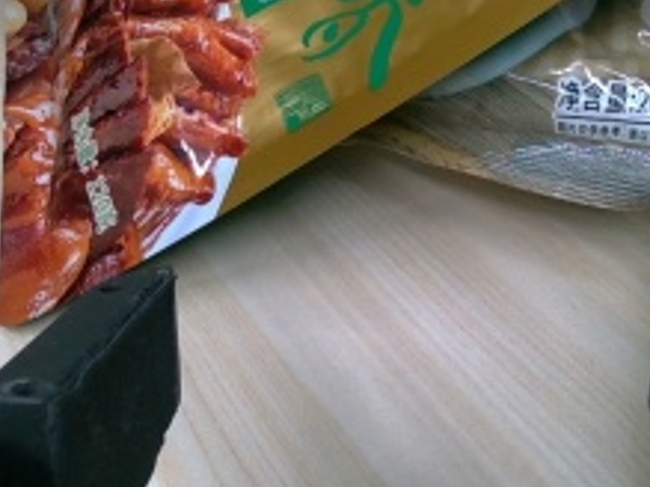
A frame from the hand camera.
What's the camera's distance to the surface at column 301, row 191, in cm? Around 19.4cm.
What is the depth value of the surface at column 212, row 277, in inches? Around 7.1in.
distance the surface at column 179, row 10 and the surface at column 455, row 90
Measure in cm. Around 8.9cm.
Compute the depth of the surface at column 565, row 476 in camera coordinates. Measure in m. Around 0.138m.
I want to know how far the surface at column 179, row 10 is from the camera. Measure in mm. Around 196mm.
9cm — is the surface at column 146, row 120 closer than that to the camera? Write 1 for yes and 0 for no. 0
